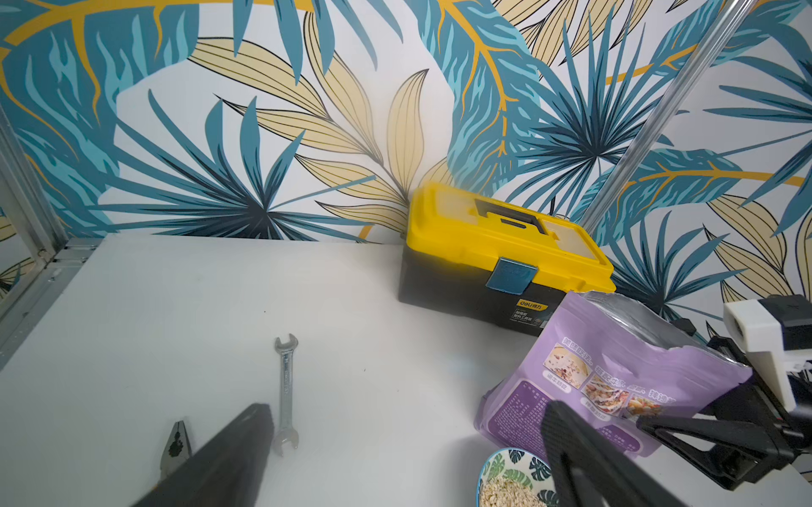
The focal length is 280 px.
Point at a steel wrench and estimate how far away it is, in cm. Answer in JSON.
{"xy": [286, 435], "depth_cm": 32.6}
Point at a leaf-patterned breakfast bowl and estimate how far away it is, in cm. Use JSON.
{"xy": [511, 463], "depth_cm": 33.1}
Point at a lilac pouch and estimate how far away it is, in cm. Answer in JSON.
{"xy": [588, 365], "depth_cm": 29.6}
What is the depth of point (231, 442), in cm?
7.5
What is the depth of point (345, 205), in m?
0.598
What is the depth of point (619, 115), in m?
0.698
